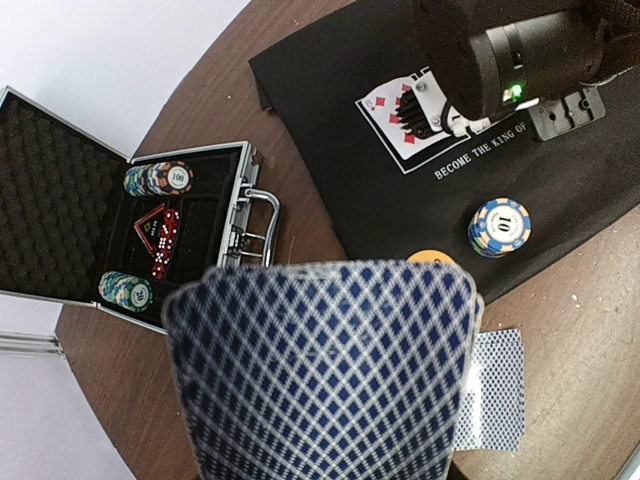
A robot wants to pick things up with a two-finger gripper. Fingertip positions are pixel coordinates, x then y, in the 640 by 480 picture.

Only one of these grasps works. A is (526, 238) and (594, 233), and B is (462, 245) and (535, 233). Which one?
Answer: B

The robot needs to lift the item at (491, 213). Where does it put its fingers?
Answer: [[462, 212], [534, 251]]

